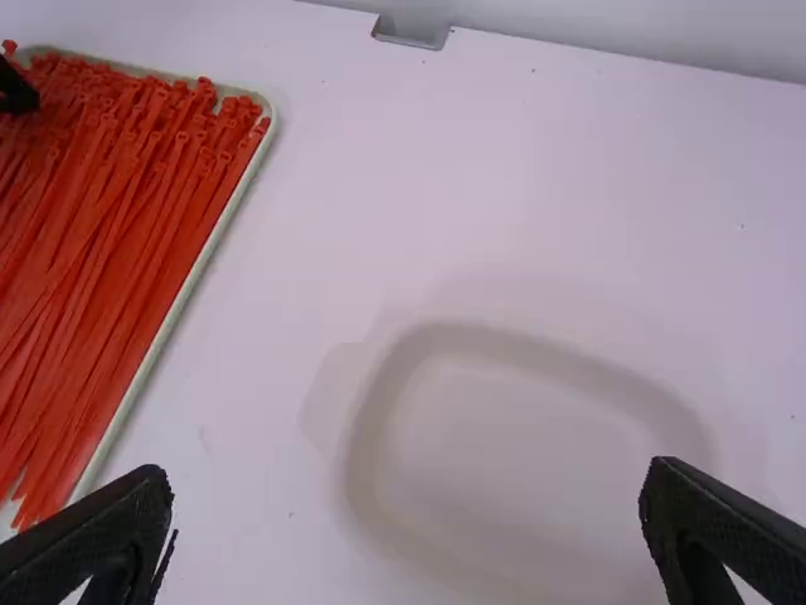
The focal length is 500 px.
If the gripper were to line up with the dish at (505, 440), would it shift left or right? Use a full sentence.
With the gripper as reference, the dish at (505, 440) sits to the right.
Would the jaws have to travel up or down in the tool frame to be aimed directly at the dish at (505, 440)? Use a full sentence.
To aim directly at the dish at (505, 440), the end effector must shift, in its own frame, down.
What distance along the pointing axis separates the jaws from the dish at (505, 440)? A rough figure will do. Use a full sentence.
The axial distance from the jaws to the dish at (505, 440) is 16cm.
